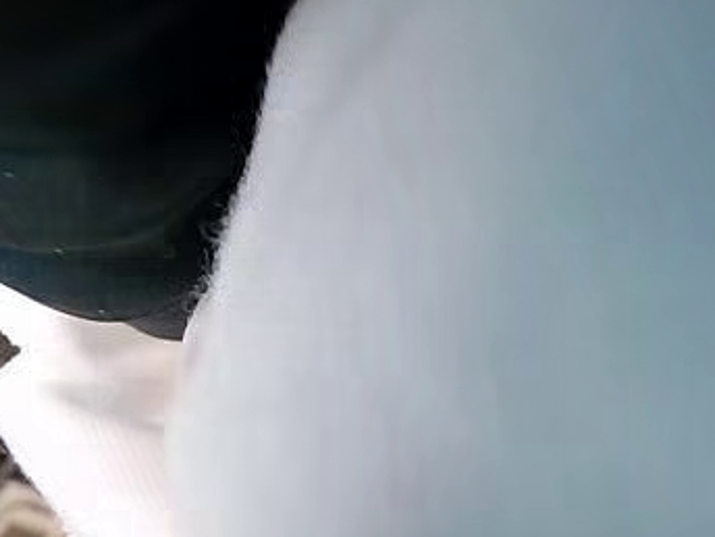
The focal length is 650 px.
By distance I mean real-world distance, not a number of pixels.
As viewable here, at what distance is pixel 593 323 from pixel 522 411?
1.2cm

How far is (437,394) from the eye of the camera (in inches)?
3.02

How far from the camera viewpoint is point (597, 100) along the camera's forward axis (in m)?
0.08

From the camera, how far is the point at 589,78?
0.251 ft

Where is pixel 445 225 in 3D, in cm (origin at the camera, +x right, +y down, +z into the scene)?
(1.0, -0.5, 7.9)

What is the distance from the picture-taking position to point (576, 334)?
0.07 metres

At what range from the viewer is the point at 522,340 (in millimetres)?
73

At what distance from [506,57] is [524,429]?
0.04 meters

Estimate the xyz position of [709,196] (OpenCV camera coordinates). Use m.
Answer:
(0.036, -0.007, 0.070)

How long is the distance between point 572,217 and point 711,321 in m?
0.02

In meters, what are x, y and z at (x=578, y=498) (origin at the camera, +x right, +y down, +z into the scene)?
(0.024, 0.025, 0.069)

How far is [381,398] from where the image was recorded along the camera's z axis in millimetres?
80

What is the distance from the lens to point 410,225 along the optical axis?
0.267ft

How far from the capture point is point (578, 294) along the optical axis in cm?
7.2

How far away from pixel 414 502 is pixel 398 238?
0.106ft

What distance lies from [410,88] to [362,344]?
1.24 inches

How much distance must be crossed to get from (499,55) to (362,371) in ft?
0.13

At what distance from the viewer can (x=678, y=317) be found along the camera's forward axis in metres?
0.07
